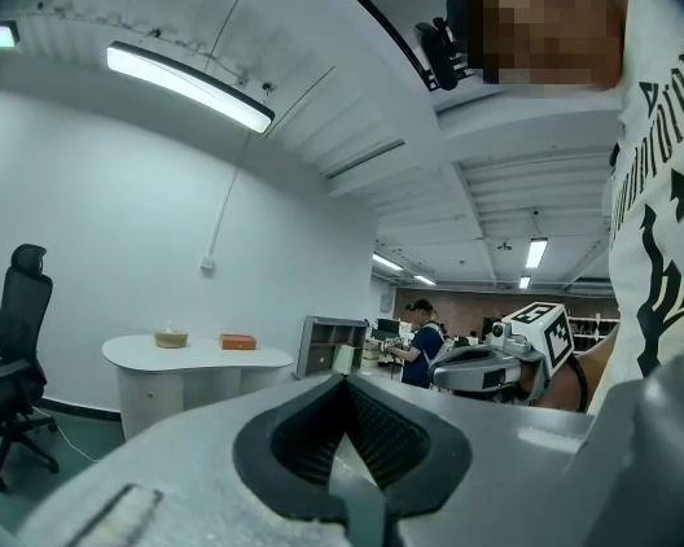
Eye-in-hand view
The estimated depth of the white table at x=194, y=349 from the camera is 1.0 m.
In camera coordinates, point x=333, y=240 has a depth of 2.2 m.
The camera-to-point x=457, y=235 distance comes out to 2.9 m.
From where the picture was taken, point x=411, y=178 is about 1.9 m away.
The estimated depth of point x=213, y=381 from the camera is 1.3 m.
